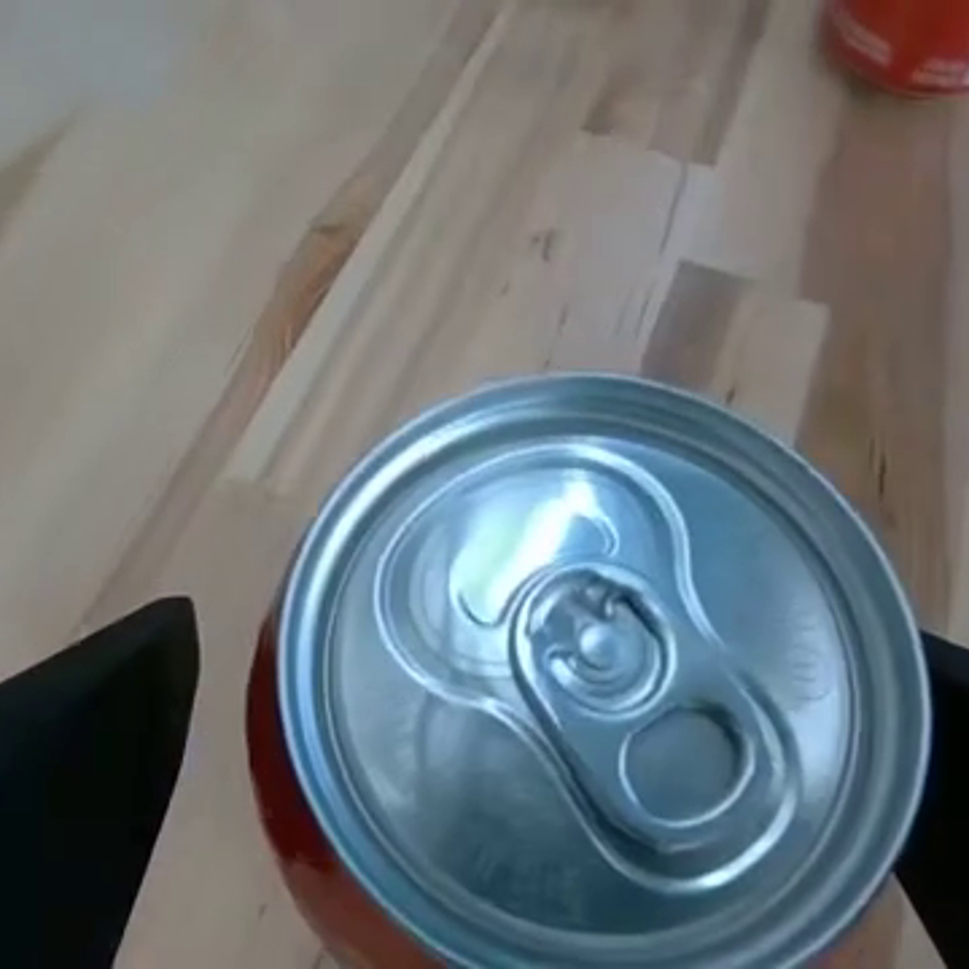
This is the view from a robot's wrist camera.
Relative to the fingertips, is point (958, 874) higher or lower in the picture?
Lower

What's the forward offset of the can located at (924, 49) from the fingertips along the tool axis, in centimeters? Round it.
20 centimeters

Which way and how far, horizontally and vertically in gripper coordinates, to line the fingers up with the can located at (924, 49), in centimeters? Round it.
Right by 14 centimeters and up by 9 centimeters

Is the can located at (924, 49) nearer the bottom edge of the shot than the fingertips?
No

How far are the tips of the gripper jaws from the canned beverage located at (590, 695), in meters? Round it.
0.03 meters

